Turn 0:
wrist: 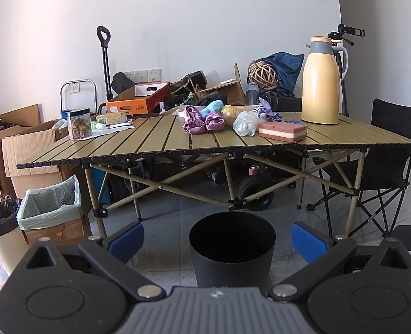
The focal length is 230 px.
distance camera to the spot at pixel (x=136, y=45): 136.7cm.
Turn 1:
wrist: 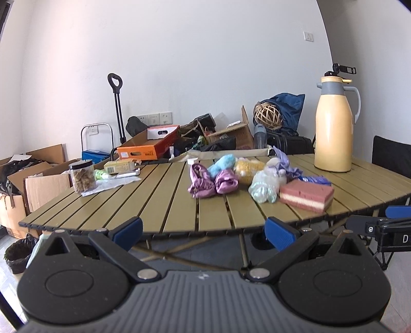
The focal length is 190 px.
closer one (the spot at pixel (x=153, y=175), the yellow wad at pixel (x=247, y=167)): The yellow wad at pixel (x=247, y=167).
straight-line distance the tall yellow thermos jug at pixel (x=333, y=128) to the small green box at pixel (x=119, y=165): 78.9cm.
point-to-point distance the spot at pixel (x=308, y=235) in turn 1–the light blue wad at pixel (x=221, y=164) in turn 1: 36.5cm.
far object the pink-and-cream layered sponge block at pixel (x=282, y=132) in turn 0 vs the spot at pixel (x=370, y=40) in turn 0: The spot at pixel (x=370, y=40) in turn 0.
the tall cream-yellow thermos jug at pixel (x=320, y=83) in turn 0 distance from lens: 67.7cm.
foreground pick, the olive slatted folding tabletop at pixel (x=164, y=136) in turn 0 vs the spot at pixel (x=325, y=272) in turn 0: The spot at pixel (x=325, y=272) in turn 0.
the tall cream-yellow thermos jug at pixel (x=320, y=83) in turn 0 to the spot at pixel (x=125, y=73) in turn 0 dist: 124.7cm.
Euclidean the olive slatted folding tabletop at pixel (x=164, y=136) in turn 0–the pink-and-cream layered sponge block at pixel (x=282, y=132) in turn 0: 31.0cm.
